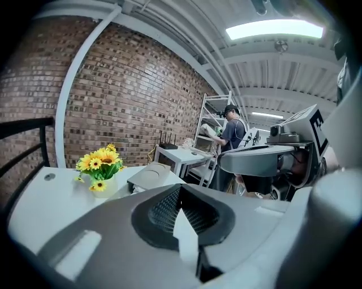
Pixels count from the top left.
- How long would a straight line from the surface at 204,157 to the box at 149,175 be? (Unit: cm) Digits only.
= 104.2
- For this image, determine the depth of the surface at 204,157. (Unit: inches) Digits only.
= 49.9
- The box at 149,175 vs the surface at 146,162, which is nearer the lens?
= box at 149,175
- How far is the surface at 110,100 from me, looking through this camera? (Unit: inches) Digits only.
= 29.3
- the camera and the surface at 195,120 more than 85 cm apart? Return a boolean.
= True
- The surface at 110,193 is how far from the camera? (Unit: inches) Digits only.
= 9.5
